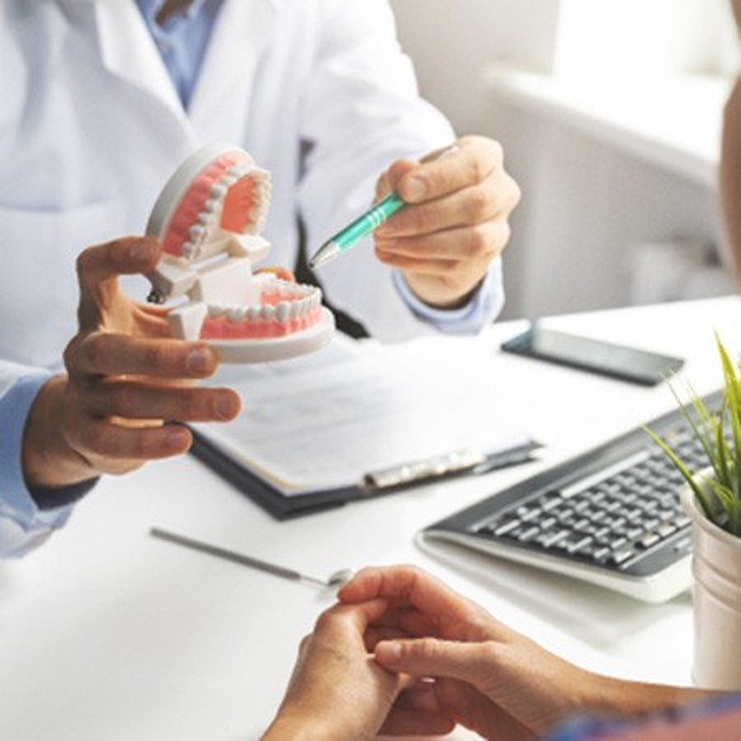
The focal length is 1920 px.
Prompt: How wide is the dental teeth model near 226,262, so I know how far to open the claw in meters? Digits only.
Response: 0.07

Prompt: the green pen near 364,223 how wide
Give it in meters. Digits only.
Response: 0.01

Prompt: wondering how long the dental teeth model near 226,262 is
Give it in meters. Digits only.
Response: 0.12

